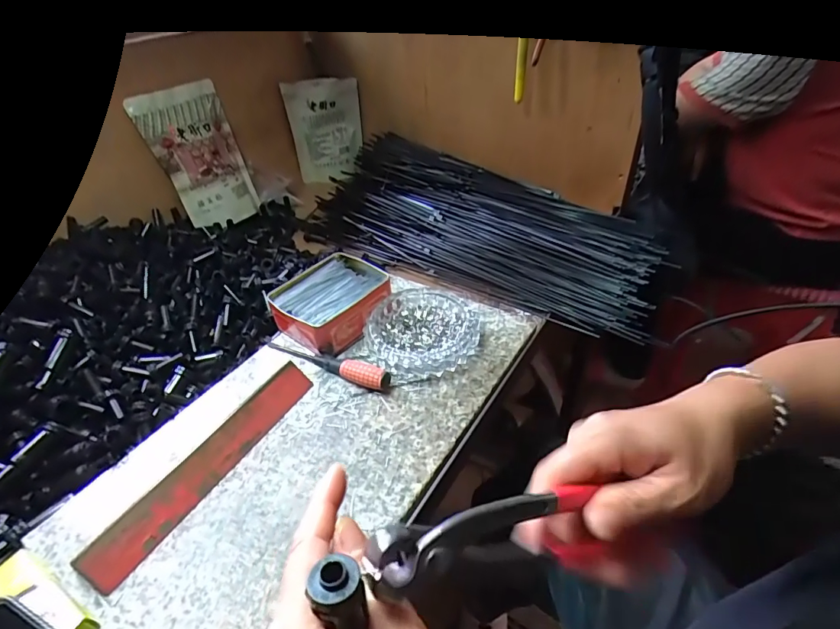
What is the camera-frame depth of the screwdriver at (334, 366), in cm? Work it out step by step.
Edges: (267, 342), (390, 383)
True span across the view ≈ 14.0 cm
Span in the image = √((390 − 267)² + (383 − 342)²) = 130 px
Focal length ≈ 460 px
Distance from the camera = focal length × true span / span in the image = 460 × 14.0 / 130 = 49.5 cm
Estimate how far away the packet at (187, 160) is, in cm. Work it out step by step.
Edges: (169, 87), (224, 226)
True span across the view ≈ 23.5 cm
Span in the image = √((224 − 169)² + (226 − 87)²) = 149 px
Distance from the camera = focal length × true span / span in the image = 460 × 23.5 / 149 = 72.6 cm
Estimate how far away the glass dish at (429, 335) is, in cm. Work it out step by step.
Edges: (364, 334), (481, 334)
True span across the view ≈ 13.0 cm
Span in the image = 481 − 364 = 117 px
Distance from the camera = focal length × true span / span in the image = 460 × 13.0 / 117 = 51.1 cm
